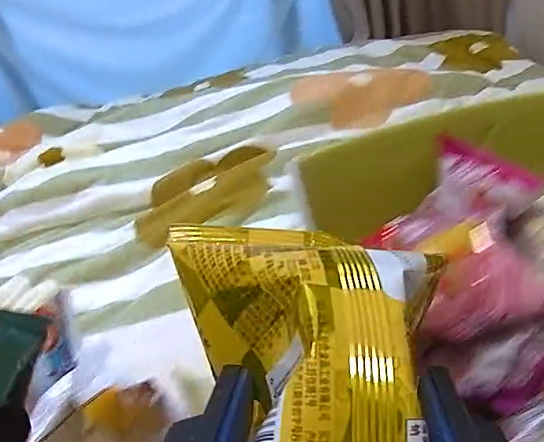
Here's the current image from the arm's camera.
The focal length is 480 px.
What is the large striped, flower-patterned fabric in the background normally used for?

Covering a bed

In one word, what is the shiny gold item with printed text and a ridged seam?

Packet

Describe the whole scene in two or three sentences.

A shiny gold packet is held between the dark fingers of a gripper in the foreground. To the right, a yellow-green box holds pink and red packets, and more items sit blurred at the lower left. Behind them is a white and green striped fabric with flower shapes, with blue and brownish fabric hanging at the back.

How long would a straight line from the crumpled gold snack bag at x=321, y=351 to pixel x=378, y=414 be? [cm] Roughly is fine. Don't use digits.

Two centimetres

